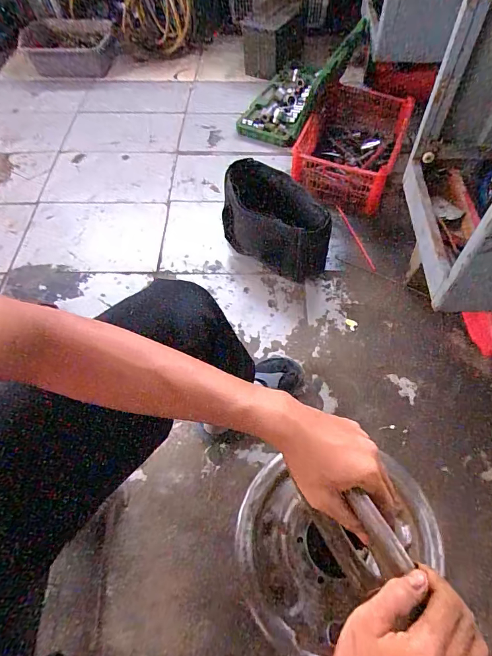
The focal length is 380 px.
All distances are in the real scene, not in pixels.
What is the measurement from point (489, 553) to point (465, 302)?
47.1cm

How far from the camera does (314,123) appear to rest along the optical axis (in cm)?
127.3

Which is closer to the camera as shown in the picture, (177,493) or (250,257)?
(177,493)

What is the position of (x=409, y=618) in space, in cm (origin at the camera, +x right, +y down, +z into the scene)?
(12.0, 21.1, 27.7)

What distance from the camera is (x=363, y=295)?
99.5cm

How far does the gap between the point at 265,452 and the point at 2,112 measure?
1.37 meters

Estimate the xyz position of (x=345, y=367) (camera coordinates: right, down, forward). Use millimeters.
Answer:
(238, 93, 894)

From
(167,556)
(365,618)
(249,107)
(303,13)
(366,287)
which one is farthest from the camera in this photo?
(303,13)

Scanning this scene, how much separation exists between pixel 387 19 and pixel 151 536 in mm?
1654

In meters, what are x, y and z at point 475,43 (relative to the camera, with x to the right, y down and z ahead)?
(0.438, -0.541, 0.695)

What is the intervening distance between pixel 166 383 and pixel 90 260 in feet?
2.74

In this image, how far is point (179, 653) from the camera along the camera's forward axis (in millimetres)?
653

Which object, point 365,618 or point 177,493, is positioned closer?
point 365,618

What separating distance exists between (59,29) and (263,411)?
5.882ft

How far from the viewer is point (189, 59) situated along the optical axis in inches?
62.26

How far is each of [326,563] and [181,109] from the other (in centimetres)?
146.9

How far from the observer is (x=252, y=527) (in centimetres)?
59.3

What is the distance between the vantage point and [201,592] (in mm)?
690

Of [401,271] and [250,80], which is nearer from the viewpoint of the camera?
[401,271]

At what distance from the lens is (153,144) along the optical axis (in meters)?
1.32

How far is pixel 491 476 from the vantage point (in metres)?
0.76

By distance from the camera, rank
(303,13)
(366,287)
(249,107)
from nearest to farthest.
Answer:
1. (366,287)
2. (249,107)
3. (303,13)

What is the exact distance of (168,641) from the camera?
66.1 centimetres
